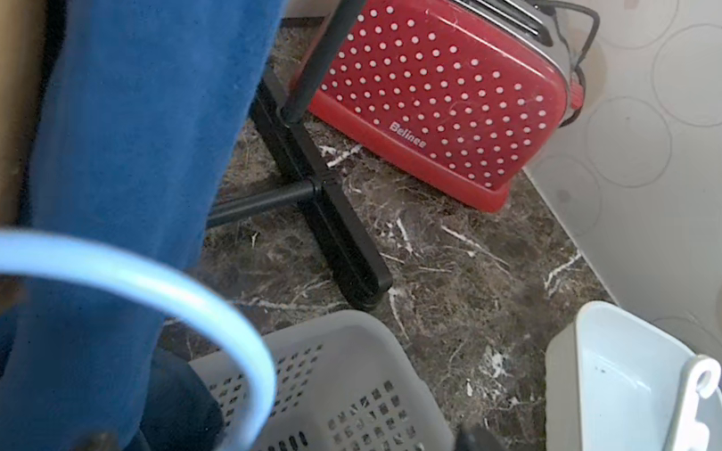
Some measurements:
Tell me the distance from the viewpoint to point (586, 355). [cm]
67.8 cm

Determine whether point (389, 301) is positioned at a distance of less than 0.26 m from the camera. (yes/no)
no

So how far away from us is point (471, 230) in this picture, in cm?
71.3 cm

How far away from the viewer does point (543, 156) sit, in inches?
34.2 in

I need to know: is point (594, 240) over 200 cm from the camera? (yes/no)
no

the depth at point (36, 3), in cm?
13.1 cm

